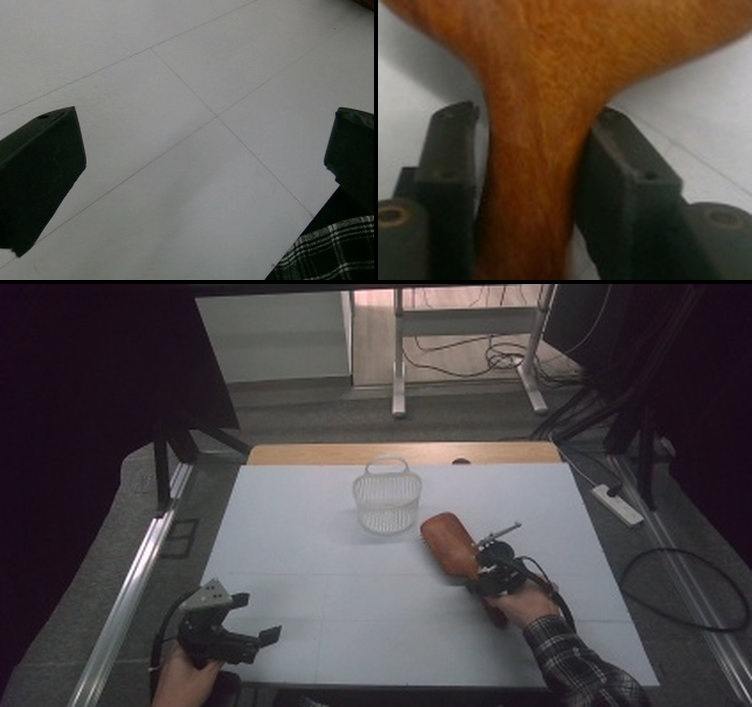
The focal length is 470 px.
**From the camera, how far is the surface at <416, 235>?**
6.3 centimetres

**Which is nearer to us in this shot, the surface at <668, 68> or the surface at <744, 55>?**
the surface at <668, 68>

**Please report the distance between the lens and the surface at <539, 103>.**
8.1 centimetres

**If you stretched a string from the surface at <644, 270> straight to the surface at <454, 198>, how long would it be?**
3.1 centimetres

